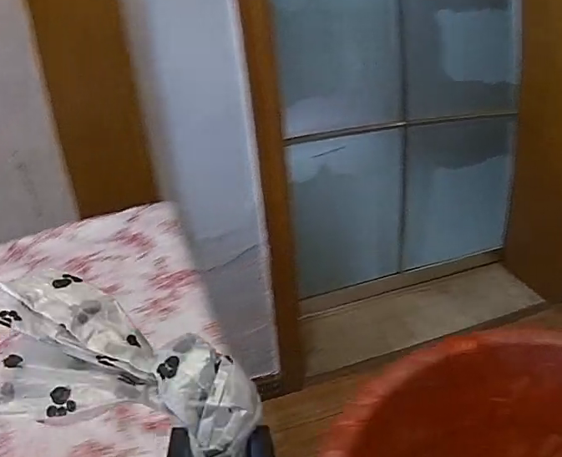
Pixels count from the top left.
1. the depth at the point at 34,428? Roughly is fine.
Somewhere near 26 cm.
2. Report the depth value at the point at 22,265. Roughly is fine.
Around 45 cm.
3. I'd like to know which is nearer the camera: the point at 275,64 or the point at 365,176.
The point at 275,64, by the look of it.
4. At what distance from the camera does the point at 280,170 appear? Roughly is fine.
Roughly 103 cm.
